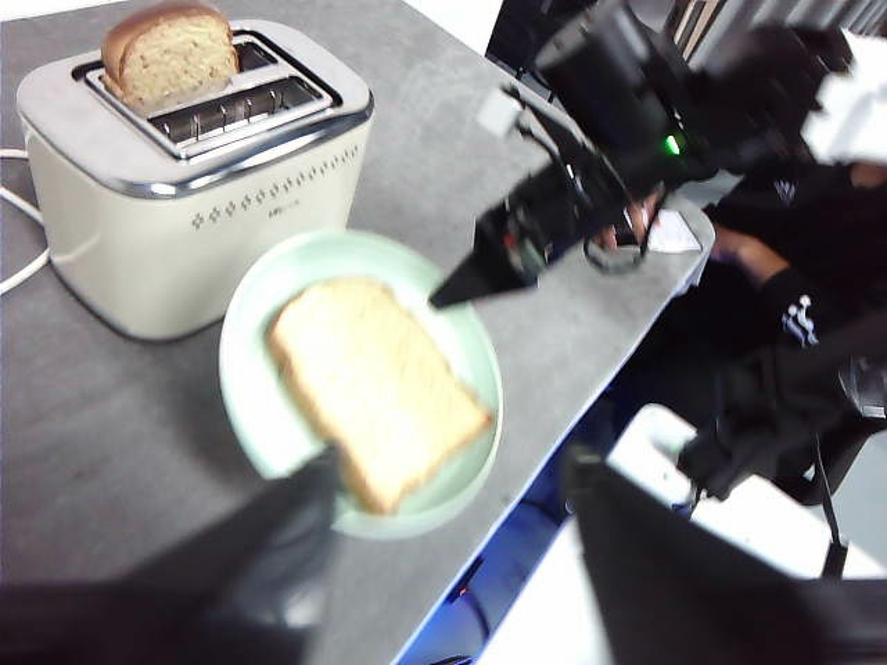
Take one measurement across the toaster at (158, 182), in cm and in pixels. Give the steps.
True size ≈ 25.5 cm
Opposite edges: (41, 210), (368, 134)
Size in the image = √((368 − 41)² + (210 − 134)²) = 336 px
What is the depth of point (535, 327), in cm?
68.4
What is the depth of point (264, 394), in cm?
40.6
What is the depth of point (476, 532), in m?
0.516
